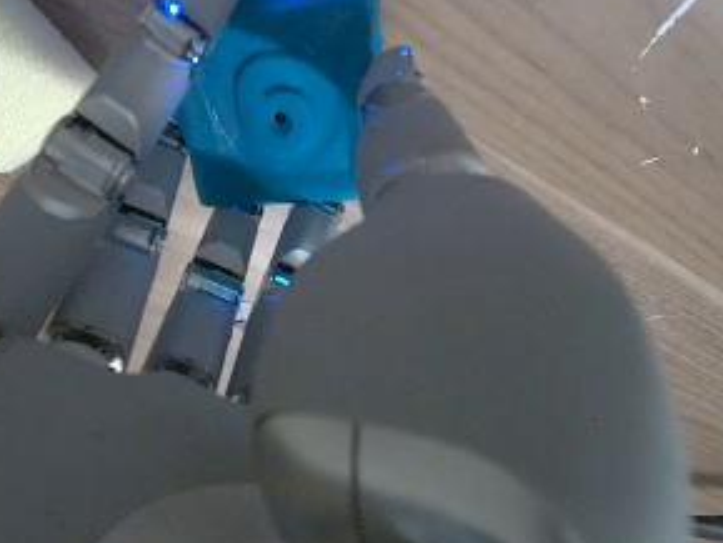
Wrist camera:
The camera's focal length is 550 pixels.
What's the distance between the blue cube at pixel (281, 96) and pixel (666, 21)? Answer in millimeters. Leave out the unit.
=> 122
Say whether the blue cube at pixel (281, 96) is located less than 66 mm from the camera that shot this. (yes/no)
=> no
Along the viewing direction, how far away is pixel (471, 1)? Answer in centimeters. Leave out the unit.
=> 17.3
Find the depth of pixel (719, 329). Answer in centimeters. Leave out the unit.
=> 28.7
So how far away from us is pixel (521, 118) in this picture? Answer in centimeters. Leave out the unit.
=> 20.5
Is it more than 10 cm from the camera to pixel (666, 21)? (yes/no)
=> yes
